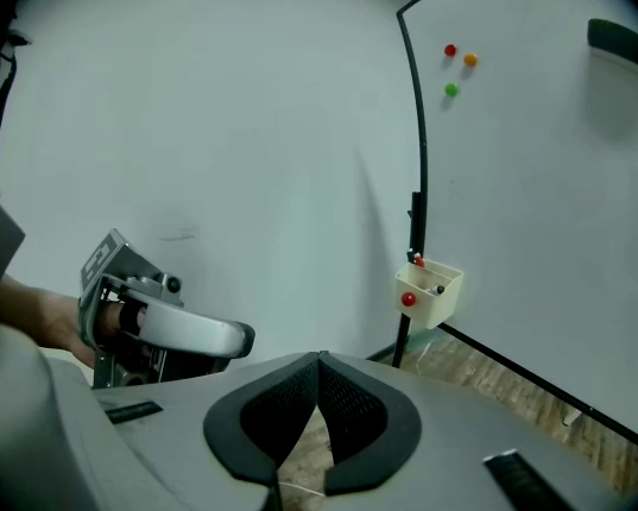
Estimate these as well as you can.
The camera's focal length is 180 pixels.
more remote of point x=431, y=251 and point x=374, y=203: Point x=374, y=203.
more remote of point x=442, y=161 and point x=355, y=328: Point x=355, y=328.
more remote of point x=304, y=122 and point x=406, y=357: Point x=406, y=357.
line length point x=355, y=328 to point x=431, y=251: 72.9 centimeters.
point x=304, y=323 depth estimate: 81.9 centimeters.
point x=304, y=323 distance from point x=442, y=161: 80.2 centimeters.
